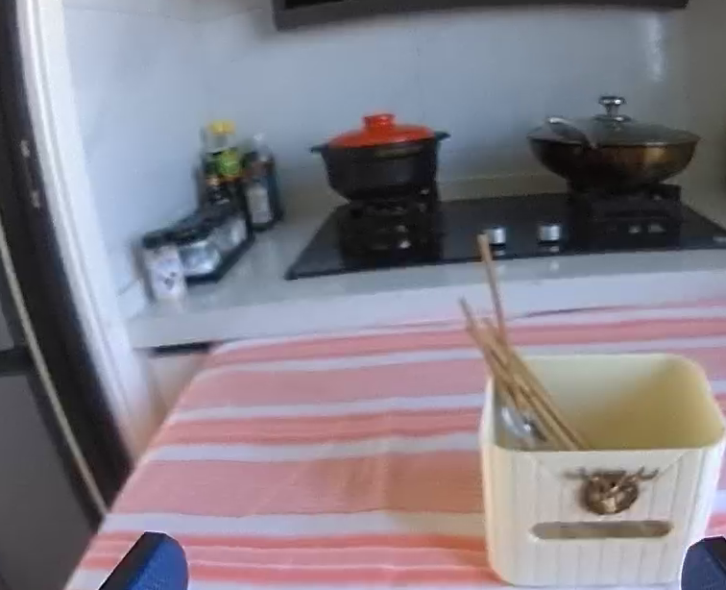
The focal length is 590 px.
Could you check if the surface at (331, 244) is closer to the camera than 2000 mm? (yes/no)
yes
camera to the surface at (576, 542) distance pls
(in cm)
roughly 35.1 cm
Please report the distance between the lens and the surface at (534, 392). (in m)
roughly 0.424 m
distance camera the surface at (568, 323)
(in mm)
roughly 765 mm
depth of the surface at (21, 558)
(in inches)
roughly 41.6 in
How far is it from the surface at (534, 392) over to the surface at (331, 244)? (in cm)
roughly 69.0 cm
